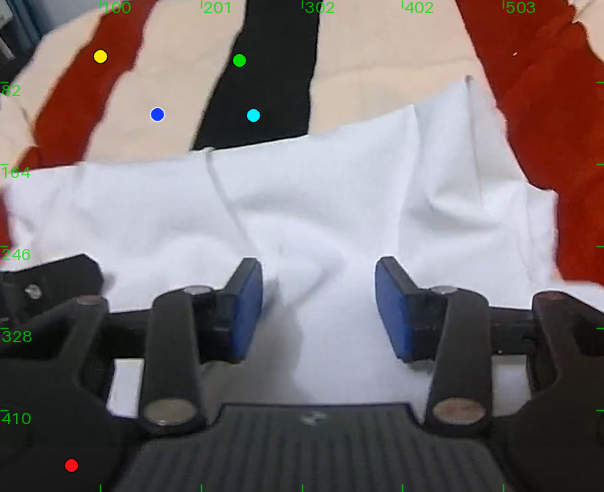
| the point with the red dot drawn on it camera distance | 50 mm |
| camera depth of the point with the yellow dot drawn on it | 455 mm |
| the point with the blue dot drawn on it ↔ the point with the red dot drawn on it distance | 331 mm |
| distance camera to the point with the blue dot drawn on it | 346 mm |
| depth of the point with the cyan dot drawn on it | 307 mm |
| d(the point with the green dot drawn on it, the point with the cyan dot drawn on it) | 96 mm |
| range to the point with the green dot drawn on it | 374 mm |
